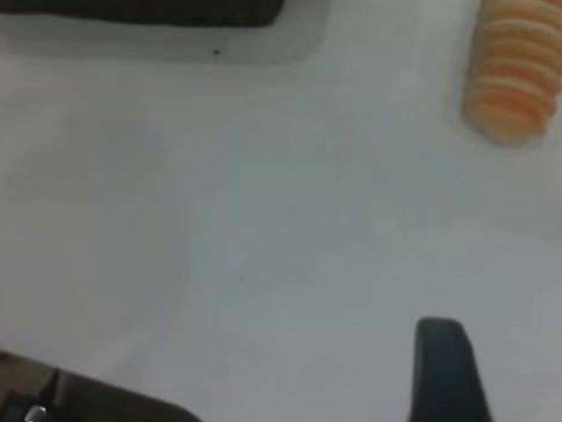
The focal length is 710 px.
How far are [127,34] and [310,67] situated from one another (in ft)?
0.462

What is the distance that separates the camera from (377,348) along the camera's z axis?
44.1cm

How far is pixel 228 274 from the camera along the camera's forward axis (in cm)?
46.6

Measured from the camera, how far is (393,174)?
48.0 cm

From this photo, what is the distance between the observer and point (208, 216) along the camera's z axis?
1.580 feet

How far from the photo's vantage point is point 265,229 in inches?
18.69

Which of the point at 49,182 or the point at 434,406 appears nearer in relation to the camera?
the point at 434,406

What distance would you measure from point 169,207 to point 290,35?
0.514 ft

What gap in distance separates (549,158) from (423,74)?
0.342ft

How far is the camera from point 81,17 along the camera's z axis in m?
0.532

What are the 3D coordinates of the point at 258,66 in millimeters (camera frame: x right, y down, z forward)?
(-17, -105, 519)

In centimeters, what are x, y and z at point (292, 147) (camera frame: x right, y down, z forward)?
(0.8, -4.4, 49.4)

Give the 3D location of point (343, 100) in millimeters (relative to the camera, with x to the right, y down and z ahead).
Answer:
(45, -78, 503)

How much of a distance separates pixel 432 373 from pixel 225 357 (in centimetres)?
35.6

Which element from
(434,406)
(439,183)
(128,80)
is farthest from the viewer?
(128,80)

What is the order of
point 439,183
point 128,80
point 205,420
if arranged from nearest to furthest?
point 205,420 < point 439,183 < point 128,80

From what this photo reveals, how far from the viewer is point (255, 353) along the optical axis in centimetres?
44.7

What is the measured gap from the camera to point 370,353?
441mm

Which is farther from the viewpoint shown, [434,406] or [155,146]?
[155,146]

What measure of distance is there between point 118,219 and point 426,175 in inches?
8.24

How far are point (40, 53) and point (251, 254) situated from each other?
0.226 meters

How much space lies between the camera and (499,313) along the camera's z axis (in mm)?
442

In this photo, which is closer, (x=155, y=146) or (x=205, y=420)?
(x=205, y=420)
